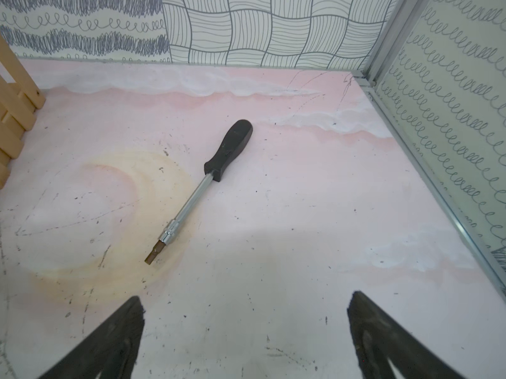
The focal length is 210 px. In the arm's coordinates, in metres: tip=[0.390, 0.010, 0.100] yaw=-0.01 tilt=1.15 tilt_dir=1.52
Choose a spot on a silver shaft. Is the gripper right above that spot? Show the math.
Silver shaft: at (202, 187)
Going straight down, the gripper lands at: (234, 331)
Offset right in the picture ≈ -0.036 m
Offset up in the picture ≈ 0.111 m
Picture right, in the arm's axes = (cos(yaw), sin(yaw)) = (cos(-0.01), sin(-0.01)) = (1.000, -0.010)
Picture up, in the arm's axes = (-sin(yaw), cos(yaw)) = (0.010, 1.000)
Move = offset right × picture right + offset up × picture up = -0.036 × (1.000, -0.010) + 0.111 × (0.010, 1.000) = (-0.035, 0.111) m
New position = tip + move = (0.390, 0.010) + (-0.035, 0.111) = (0.355, 0.121) m
Length of the move = √((-0.035)² + 0.111²) = 0.116 m
Lined up (within 0.02 m)? 0.116 ≥ 0.02, so no
